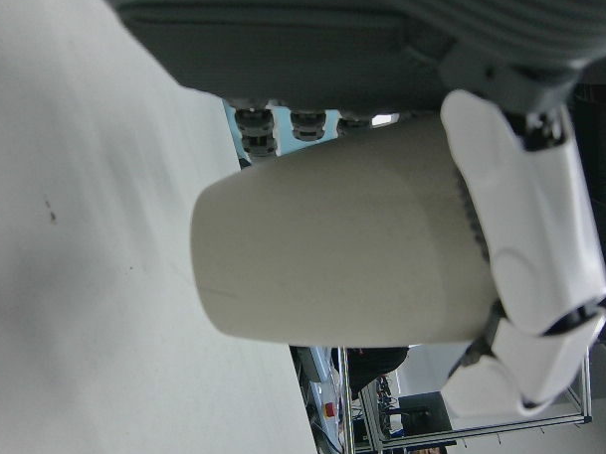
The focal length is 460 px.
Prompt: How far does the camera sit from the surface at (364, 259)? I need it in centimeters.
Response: 10.6 cm

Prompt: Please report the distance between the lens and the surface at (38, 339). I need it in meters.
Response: 0.175 m

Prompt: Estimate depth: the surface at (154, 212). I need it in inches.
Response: 11.2 in

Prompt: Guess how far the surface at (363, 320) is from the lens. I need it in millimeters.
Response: 111 mm

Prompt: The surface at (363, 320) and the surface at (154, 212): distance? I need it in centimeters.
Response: 20.5 cm

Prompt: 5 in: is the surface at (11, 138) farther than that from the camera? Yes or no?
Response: yes

